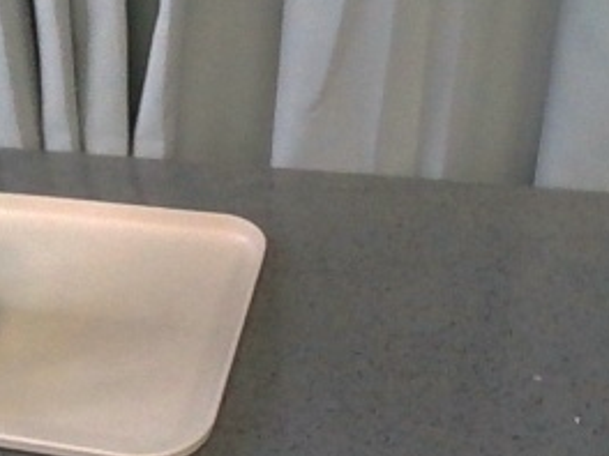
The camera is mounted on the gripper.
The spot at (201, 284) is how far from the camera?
558 millimeters
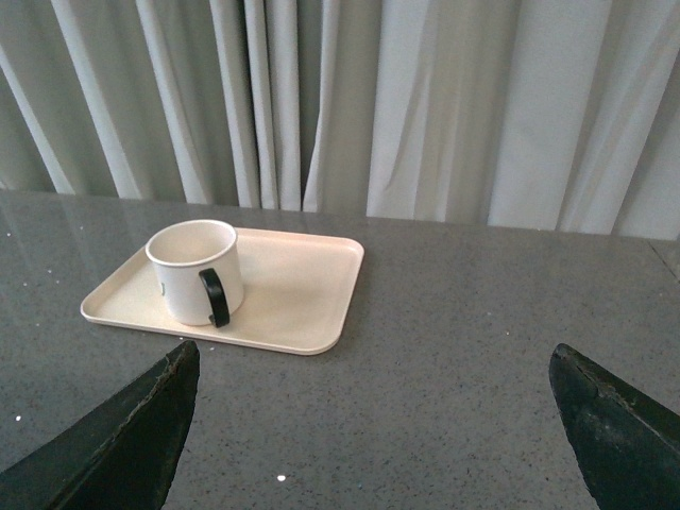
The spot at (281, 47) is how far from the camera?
560 millimeters
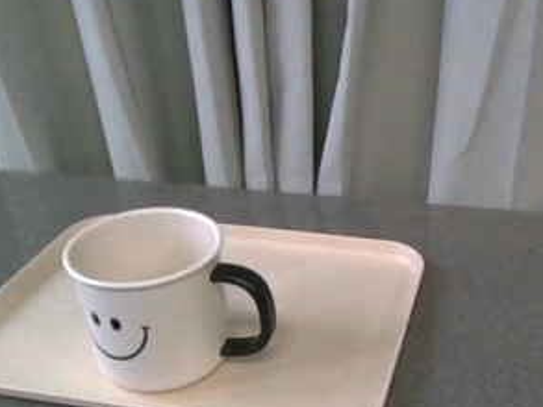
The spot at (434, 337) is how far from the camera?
499 millimeters
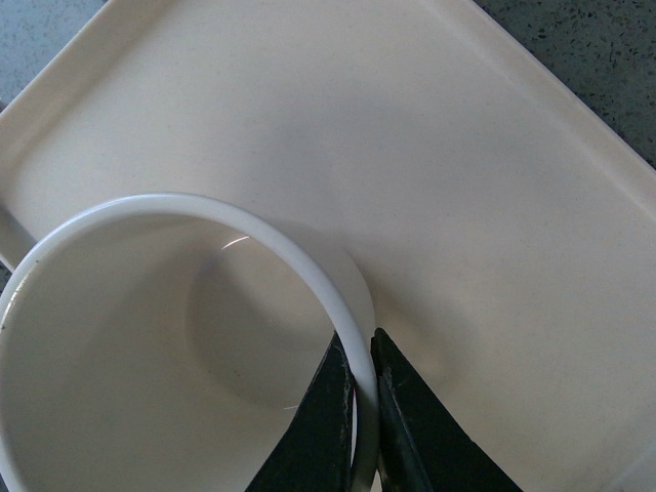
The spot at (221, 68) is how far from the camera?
184 millimeters
